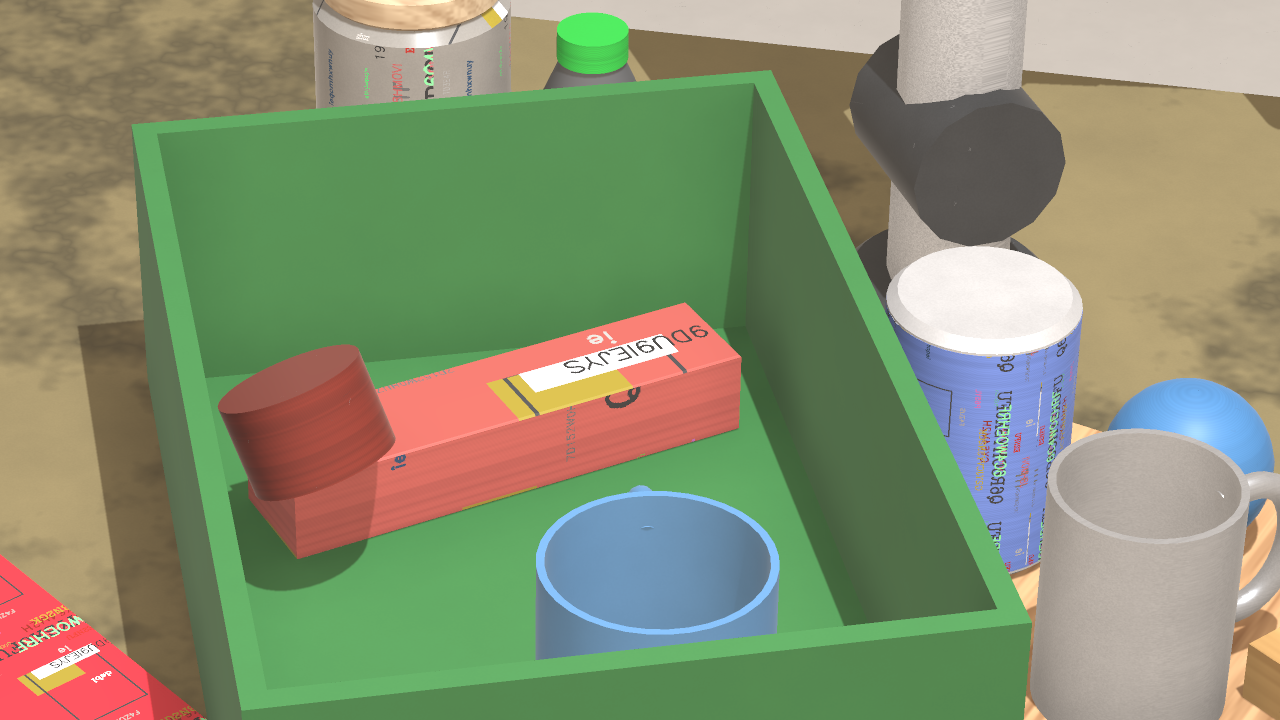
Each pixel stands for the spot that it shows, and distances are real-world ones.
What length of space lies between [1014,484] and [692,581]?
0.480 feet

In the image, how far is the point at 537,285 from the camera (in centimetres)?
161.9

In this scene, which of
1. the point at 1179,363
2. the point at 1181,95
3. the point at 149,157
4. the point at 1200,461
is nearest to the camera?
the point at 1200,461

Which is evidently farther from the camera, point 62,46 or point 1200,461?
point 62,46

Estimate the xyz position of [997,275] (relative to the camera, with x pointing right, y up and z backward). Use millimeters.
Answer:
(136, 32, -1485)

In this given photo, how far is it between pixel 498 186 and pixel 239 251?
10.8 centimetres

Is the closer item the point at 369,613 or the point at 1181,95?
the point at 369,613

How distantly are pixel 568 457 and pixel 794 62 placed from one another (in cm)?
36.9

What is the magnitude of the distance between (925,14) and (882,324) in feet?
0.545

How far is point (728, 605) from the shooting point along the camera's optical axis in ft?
4.606

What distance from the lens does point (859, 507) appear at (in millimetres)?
1474

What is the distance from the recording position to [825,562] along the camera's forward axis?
151.0 cm

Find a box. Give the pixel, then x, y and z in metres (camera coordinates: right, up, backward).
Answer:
[526,425], at (-0.044, -0.026, -1.529)

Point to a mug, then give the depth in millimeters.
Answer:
(1144, 594), 1382 millimeters

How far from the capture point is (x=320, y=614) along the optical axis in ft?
4.846

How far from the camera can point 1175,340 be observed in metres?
1.655

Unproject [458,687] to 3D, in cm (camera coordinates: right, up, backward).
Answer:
(-5.8, -10.5, -125.2)

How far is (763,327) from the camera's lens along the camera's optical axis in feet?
5.298

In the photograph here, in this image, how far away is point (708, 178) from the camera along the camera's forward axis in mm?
1608
